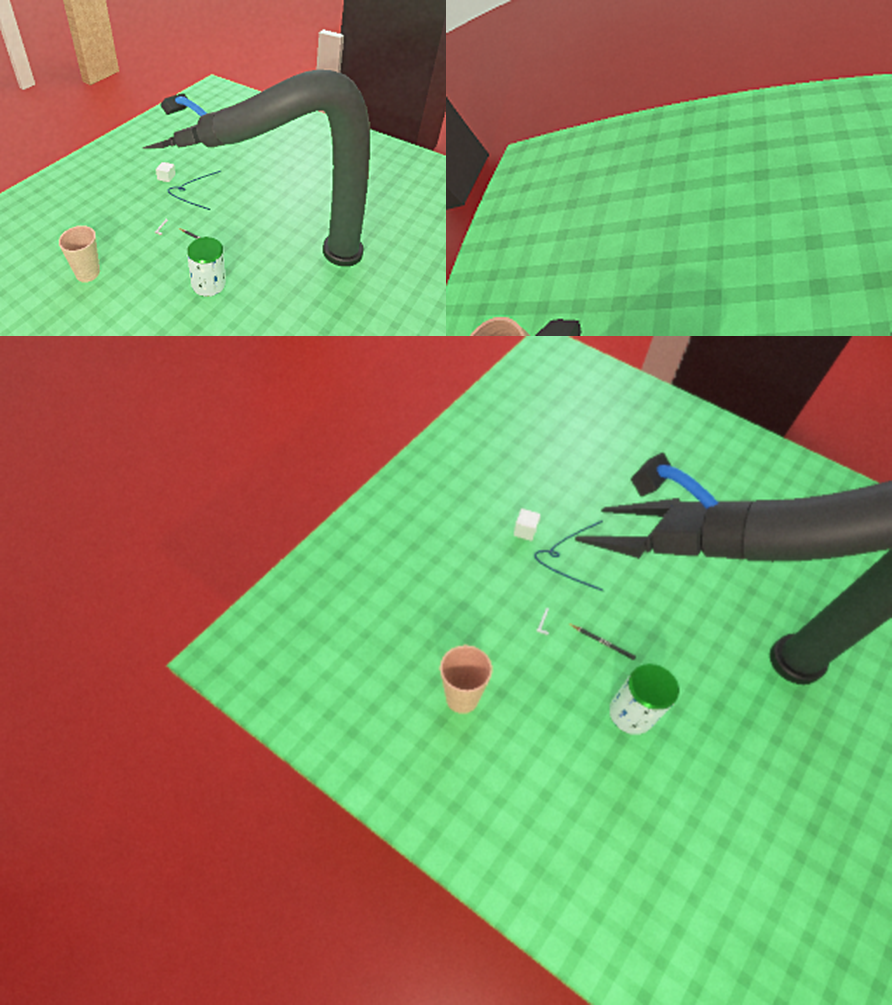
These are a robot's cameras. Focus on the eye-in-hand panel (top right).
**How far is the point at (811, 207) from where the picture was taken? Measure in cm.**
40.7cm

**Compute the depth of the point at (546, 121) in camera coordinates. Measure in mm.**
2028mm

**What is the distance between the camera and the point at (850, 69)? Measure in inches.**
61.0in

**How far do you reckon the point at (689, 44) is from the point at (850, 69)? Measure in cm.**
86.1cm

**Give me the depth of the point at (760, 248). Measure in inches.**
15.5in

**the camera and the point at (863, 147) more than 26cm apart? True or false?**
true

